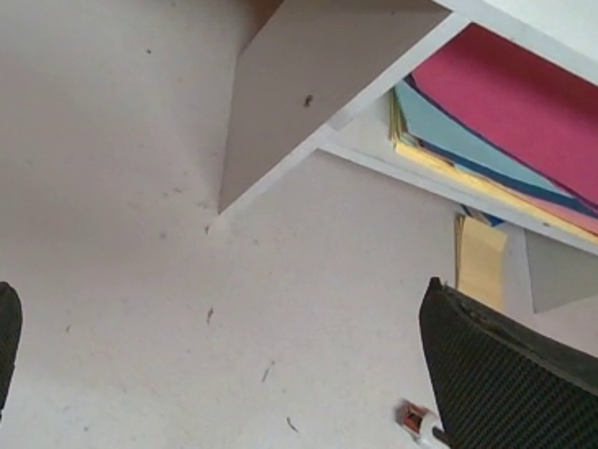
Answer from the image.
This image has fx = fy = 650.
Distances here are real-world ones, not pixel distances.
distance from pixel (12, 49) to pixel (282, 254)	24.3 cm
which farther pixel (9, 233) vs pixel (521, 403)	pixel (9, 233)
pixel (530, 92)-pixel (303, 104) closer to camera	pixel (303, 104)
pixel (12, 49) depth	42.7 cm
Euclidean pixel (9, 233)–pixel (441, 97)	29.0 cm
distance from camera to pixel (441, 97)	43.3 cm
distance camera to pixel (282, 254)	48.7 cm
